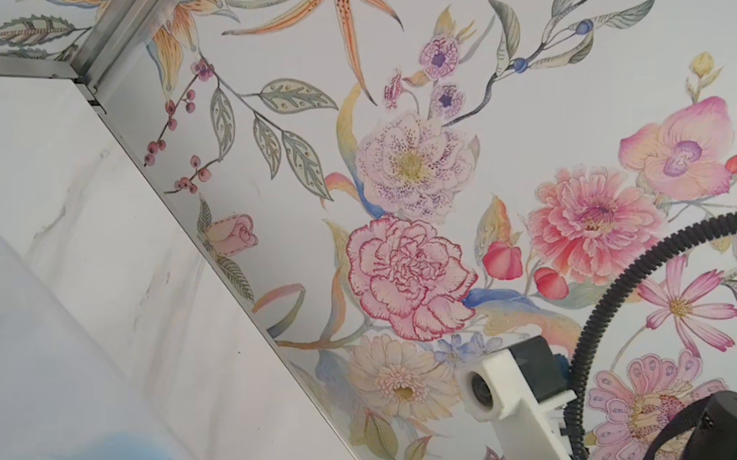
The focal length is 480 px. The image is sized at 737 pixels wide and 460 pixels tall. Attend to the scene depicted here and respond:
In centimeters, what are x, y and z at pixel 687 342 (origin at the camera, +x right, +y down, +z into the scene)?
(32.1, 11.2, 53.5)

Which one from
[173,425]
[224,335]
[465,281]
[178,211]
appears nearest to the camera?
[173,425]

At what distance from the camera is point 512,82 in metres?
0.514

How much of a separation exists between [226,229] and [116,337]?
25.2cm

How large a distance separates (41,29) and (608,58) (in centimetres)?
55.8

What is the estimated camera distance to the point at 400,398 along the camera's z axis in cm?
60.4

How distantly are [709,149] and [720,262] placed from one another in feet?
0.340

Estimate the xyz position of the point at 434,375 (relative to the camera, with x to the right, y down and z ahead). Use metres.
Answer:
(0.077, 0.167, 0.590)

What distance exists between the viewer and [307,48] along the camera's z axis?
54.2 centimetres

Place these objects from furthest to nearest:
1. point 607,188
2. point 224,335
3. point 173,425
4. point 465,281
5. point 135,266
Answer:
point 465,281 → point 607,188 → point 224,335 → point 135,266 → point 173,425

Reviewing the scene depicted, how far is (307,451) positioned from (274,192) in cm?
28.1

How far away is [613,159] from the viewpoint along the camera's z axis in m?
0.512

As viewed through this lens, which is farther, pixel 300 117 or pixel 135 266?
pixel 300 117

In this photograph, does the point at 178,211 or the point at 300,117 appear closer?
the point at 300,117

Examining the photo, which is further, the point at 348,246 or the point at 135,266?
the point at 348,246

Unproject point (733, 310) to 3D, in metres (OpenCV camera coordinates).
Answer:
(0.352, 0.078, 0.521)

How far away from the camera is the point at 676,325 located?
0.533m

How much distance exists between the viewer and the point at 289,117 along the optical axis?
1.835ft

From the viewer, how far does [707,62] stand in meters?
0.483

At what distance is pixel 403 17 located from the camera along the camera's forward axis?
0.520m

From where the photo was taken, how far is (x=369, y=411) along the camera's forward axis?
616 millimetres

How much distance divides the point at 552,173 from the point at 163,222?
40.4 cm

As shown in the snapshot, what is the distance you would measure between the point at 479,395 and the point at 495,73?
33.7 cm
